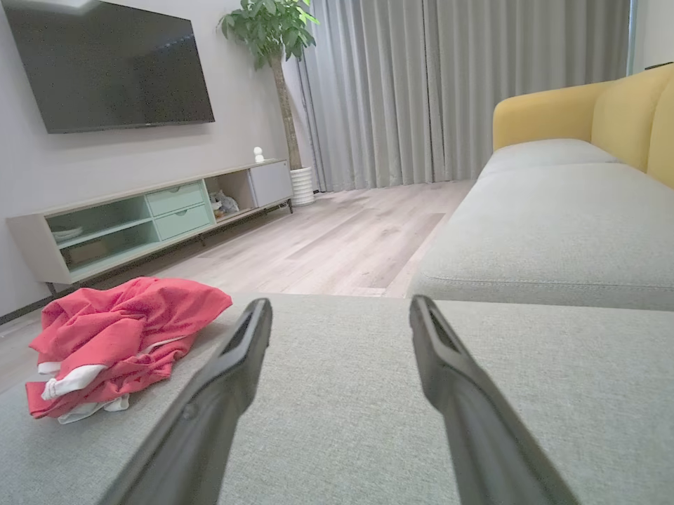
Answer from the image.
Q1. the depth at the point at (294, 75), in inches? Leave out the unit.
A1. 151.8

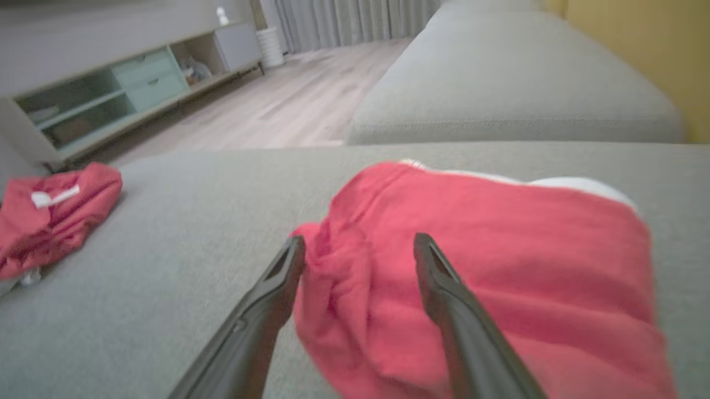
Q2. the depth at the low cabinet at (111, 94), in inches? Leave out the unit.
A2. 63.7

